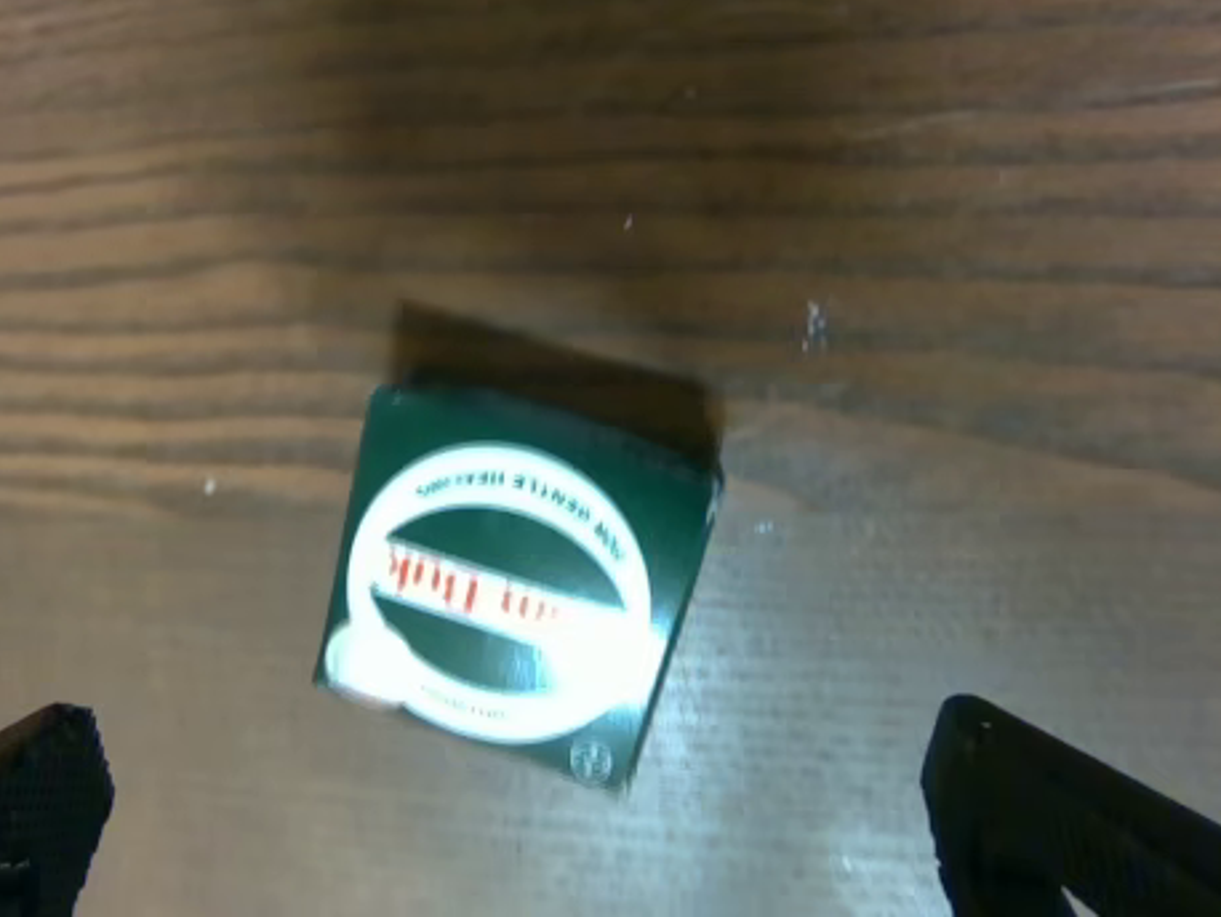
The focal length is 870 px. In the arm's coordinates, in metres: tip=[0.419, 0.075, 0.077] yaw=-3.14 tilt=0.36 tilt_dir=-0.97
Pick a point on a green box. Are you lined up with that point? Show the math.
Green box: at (521, 577)
Going straight down, the gripper lands at: (560, 578)
Error right in the picture ≈ -0.007 m
Error up in the picture ≈ 0.000 m
Picture right, in the arm's axes = (cos(yaw), sin(yaw)) = (cos(-3.14), sin(-3.14)) = (-1.000, -0.002)
Picture up, in the arm's axes = (-sin(yaw), cos(yaw)) = (0.002, -1.000)
Move = error right · picture right + error up · picture up = -0.007 · (-1.000, -0.002) + 0.000 · (0.002, -1.000) = (0.007, 0.000) m
Target = tip + move = (0.419, 0.075) + (0.007, 0.000) = (0.426, 0.075) m
Distance to move = √(0.007² + 0.000²) = 0.007 m
Lined up (within 0.02 m)? 0.007 < 0.02, so yes
